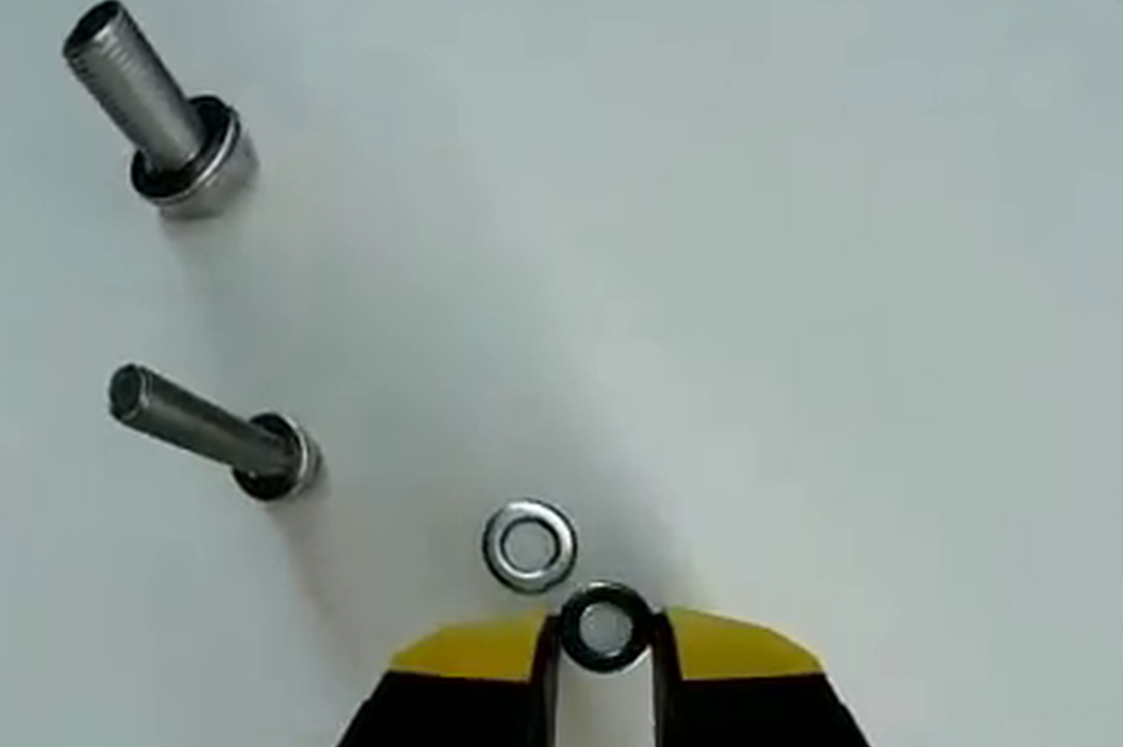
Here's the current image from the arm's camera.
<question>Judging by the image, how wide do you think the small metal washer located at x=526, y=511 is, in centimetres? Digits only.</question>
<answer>1.9</answer>
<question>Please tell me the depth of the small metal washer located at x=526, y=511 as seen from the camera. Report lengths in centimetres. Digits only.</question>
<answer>13.1</answer>
